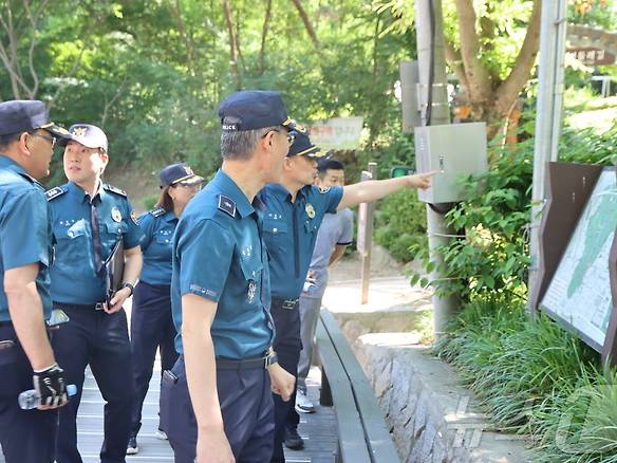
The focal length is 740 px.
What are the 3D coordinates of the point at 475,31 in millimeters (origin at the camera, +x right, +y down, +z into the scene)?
(1947, -2328, 8587)

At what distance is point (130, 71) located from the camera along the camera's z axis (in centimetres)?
2063

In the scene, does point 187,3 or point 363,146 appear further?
point 187,3

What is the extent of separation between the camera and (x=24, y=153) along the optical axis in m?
3.05

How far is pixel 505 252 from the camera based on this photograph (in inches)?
188

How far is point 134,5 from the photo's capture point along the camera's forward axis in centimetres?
2106

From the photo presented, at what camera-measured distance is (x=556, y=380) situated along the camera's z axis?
11.8 feet

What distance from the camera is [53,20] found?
738 inches

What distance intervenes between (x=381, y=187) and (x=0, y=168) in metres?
2.02

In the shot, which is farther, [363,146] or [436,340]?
[363,146]

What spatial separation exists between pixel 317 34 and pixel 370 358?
15.1 m

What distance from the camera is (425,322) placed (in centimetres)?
596

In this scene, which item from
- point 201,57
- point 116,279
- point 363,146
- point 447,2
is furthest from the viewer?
point 201,57

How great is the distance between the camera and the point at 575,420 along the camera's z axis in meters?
3.10

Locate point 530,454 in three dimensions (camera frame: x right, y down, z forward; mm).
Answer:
(955, 956, 3176)

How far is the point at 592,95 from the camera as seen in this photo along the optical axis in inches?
722

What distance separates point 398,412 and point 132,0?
18.6 meters

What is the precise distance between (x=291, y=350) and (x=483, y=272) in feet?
4.90

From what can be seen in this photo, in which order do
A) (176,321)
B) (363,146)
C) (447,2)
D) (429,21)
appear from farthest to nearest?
(363,146) > (447,2) > (429,21) > (176,321)

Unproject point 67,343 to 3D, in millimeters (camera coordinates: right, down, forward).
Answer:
(-1188, 548, 3601)

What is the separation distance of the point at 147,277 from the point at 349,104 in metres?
12.0

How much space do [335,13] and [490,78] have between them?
1016 centimetres

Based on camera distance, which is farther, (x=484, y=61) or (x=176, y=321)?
(x=484, y=61)
